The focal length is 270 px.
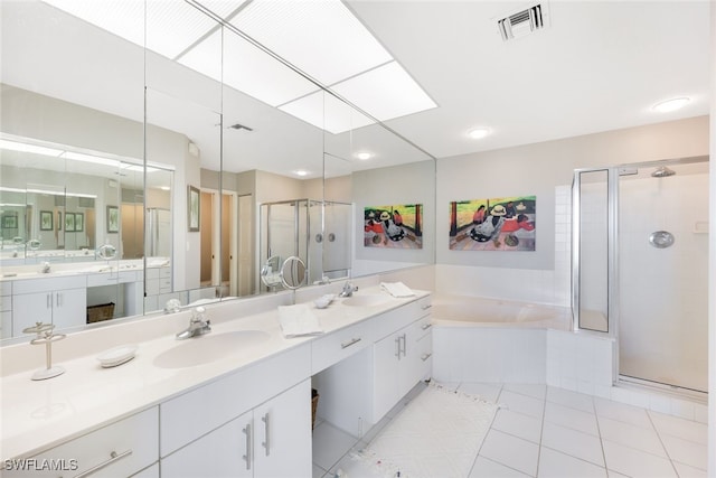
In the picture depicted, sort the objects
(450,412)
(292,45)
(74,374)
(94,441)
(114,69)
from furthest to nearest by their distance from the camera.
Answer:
(450,412) → (292,45) → (114,69) → (74,374) → (94,441)

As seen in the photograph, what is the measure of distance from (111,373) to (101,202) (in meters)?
0.69

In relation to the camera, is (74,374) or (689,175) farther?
(689,175)

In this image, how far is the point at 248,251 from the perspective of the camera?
1.69 metres

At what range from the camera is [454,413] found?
2.03m

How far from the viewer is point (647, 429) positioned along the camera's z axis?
72.6 inches

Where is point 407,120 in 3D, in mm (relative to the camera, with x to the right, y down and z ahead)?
(459, -1093, 2533)

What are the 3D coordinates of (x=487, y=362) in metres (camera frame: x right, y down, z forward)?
(1.16, 1.11, 2.47)

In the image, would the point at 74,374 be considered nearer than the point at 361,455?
Yes

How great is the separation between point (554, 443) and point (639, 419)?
80cm

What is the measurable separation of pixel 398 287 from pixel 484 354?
1006mm

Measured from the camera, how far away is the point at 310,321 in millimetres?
1425

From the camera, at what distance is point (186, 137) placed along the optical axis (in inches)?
55.7

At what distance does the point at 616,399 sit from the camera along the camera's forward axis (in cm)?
217

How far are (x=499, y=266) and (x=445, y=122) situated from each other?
1.80 m

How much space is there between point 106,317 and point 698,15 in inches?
120

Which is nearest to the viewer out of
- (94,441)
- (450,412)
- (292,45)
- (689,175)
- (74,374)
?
(94,441)

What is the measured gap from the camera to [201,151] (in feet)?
4.80

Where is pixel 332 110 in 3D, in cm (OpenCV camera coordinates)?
(-21, -105, 224)

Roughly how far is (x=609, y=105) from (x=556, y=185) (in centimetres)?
89

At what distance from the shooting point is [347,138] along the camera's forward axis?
2477 mm

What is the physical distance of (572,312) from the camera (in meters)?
2.65

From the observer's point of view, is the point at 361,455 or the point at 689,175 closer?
the point at 361,455
